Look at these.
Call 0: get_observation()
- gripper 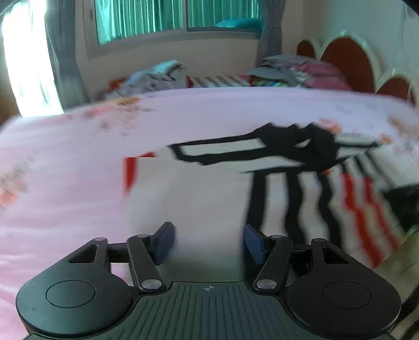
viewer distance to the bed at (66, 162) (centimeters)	23.0
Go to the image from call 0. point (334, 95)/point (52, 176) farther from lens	point (334, 95)
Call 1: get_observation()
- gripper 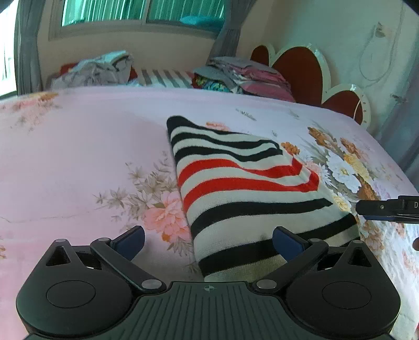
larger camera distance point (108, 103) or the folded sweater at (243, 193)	point (108, 103)
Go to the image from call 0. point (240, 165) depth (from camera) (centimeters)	22.1
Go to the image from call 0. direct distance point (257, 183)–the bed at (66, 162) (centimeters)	26.5
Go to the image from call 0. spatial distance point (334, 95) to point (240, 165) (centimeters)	50.8
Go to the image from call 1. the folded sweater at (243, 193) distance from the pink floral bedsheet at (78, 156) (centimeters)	24.7
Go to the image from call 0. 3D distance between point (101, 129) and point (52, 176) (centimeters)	12.7
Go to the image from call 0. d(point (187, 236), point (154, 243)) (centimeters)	5.4
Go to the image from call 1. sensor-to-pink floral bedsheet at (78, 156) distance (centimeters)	24.9
